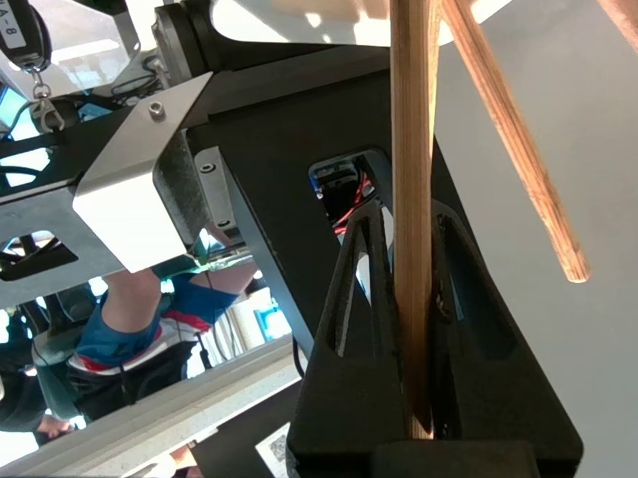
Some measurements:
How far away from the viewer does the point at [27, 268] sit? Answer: ~36.1 cm
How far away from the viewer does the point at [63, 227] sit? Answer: ~32.8 cm
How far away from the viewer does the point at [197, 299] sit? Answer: ~141.7 cm
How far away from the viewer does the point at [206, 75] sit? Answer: ~32.9 cm
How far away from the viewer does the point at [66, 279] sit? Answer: ~38.3 cm
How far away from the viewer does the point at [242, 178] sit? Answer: ~29.9 cm
